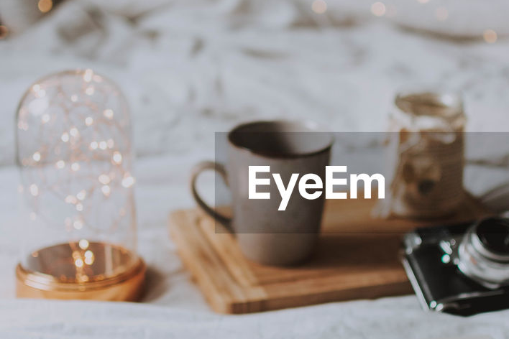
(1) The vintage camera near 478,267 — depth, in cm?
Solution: approx. 79.0 cm
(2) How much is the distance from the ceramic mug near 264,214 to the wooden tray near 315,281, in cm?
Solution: approx. 6.3 cm
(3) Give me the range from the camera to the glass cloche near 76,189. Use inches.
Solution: approx. 35.4 in
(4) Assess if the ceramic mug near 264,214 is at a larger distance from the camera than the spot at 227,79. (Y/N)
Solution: N
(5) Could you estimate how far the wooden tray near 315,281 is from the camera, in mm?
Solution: approx. 818 mm
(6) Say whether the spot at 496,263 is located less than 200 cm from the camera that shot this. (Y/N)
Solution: Y
